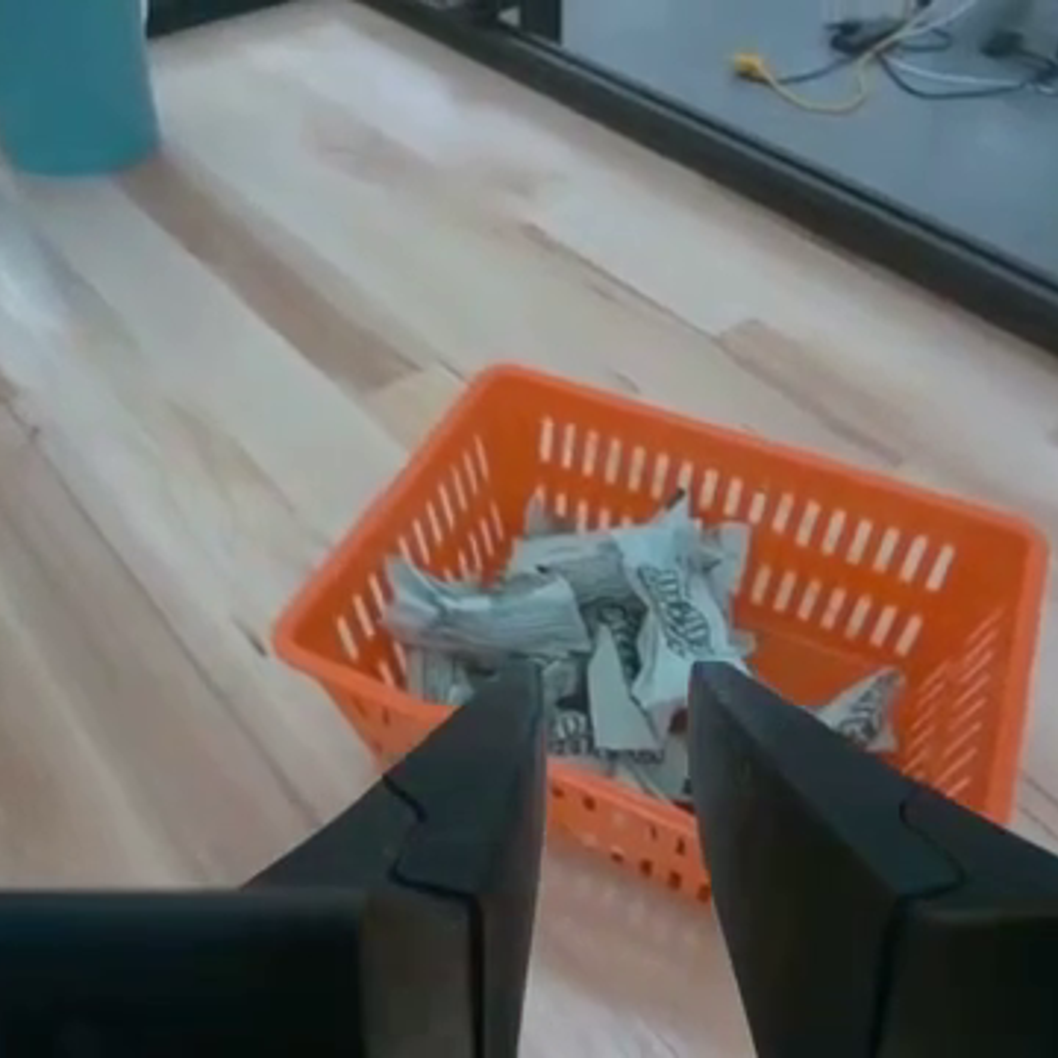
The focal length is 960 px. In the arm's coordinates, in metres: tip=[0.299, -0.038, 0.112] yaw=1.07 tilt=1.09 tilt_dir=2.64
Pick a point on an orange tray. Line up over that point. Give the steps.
Orange tray: at (891, 571)
Spot straight below the gripper: (566, 1031)
Gap right in the picture ≈ 0.088 m
Gap up in the picture ≈ 0.104 m
Picture right, in the arm's axes = (cos(yaw), sin(yaw)) = (cos(1.07), sin(1.07)) = (0.480, 0.877)
Picture up, in the arm's axes = (-sin(yaw), cos(yaw)) = (-0.877, 0.480)
Move = gap right × picture right + gap up × picture up = 0.088 × (0.480, 0.877) + 0.104 × (-0.877, 0.480) = (-0.049, 0.127) m
Goal = tip + move = (0.299, -0.038) + (-0.049, 0.127) = (0.250, 0.089) m
Distance to move = √((-0.049)² + 0.127²) = 0.136 m
Lined up already (within 0.02 m)? 0.136 ≥ 0.02, so no
